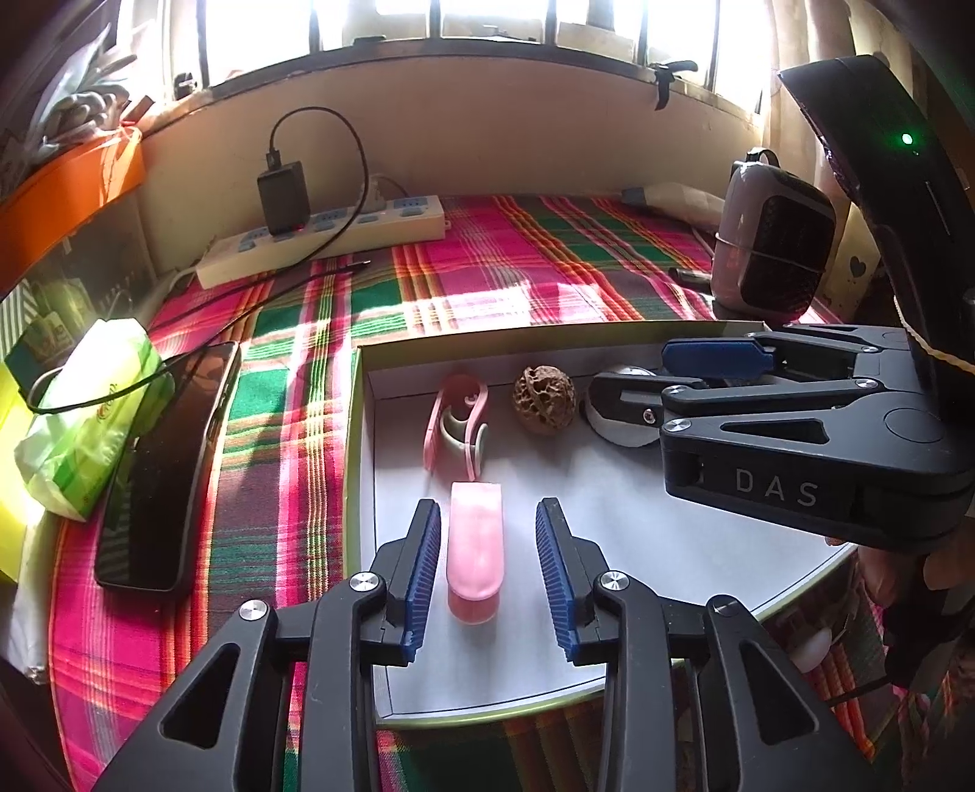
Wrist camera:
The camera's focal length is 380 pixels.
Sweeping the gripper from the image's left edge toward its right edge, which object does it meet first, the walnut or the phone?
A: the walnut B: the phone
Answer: B: the phone
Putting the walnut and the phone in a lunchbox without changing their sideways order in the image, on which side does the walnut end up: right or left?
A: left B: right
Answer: B: right
